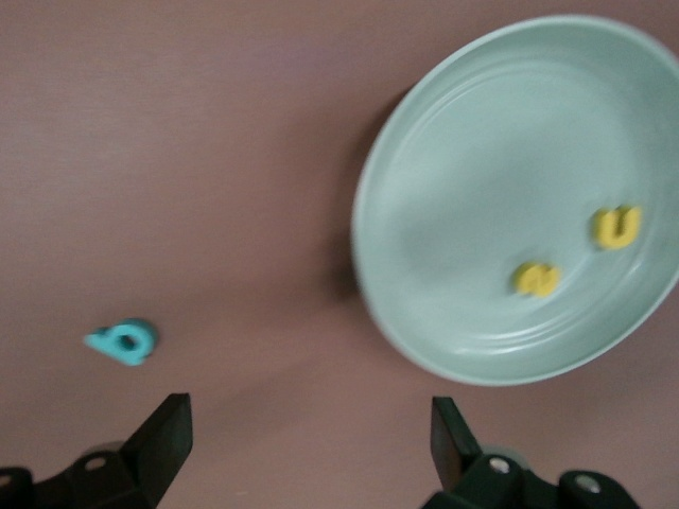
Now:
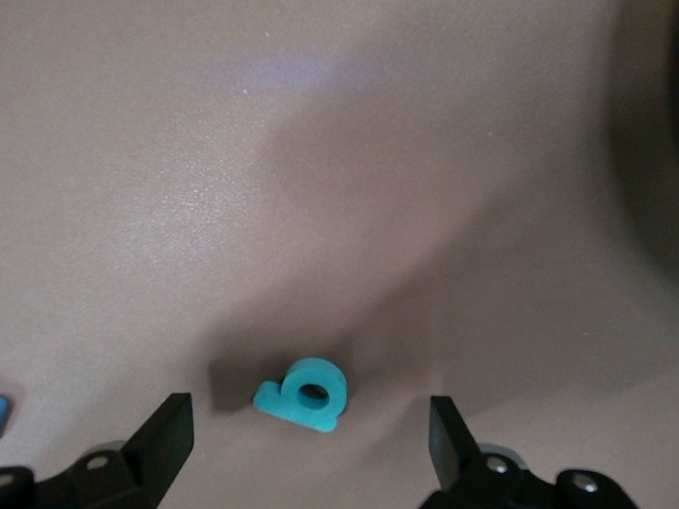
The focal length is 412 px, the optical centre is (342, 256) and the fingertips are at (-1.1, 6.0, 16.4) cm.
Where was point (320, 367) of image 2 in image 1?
[137, 326]
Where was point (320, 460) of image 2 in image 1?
[127, 383]
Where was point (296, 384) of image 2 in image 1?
[116, 334]
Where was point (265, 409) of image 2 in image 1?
[92, 346]
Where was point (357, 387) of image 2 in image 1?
[163, 338]
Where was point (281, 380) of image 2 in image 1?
[106, 328]
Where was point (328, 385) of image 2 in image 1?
[140, 338]
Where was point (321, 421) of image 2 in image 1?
[130, 358]
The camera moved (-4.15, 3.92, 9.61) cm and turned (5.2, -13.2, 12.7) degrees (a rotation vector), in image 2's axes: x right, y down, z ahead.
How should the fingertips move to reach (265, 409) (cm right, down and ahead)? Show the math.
Match in image 1: (92, 346)
Lens distortion: small, but the parallax is too slight for a reliable depth
Estimated depth ≈ 15.0 cm
Right of the camera = (x − centre x) × depth ÷ focal length = (265 − 342) × 15.0 ÷ 412 = -2.8 cm
Down from the camera = (y − centre y) × depth ÷ focal length = (409 − 256) × 15.0 ÷ 412 = 5.6 cm
From the fingertips = (right, down, depth) − fingertips = (-2.8, 5.6, 15.0) − (-1.1, 6.0, 16.4) = (-1.7, -0.4, -1.4) cm
Between the fingers? yes
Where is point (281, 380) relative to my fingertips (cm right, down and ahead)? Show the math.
Match in image 1: (106, 328)
Lens distortion: too large to triangulate
Estimated depth ≈ 15.5 cm
Right of the camera = (x − centre x) × depth ÷ focal length = (281 − 342) × 15.5 ÷ 412 = -2.3 cm
Down from the camera = (y − centre y) × depth ÷ focal length = (380 − 256) × 15.5 ÷ 412 = 4.7 cm
From the fingertips = (right, down, depth) − fingertips = (-2.3, 4.7, 15.5) − (-1.1, 6.0, 16.4) = (-1.2, -1.3, -0.9) cm
Between the fingers? maybe
